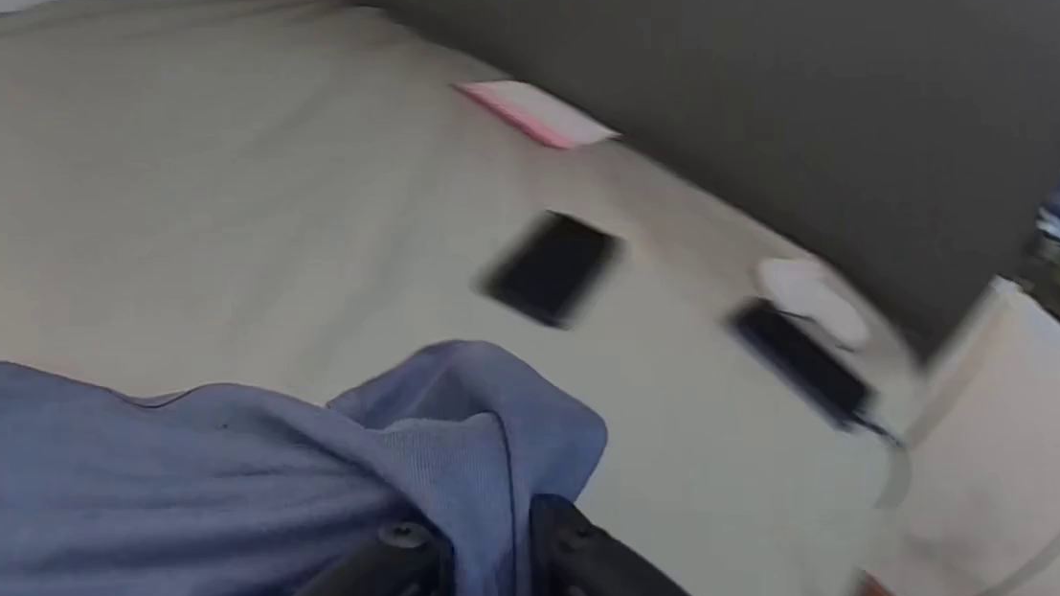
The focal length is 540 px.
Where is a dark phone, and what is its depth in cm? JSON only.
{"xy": [565, 256], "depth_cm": 48.3}
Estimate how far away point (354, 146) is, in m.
0.543
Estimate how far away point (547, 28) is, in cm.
76.7
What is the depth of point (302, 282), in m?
0.368
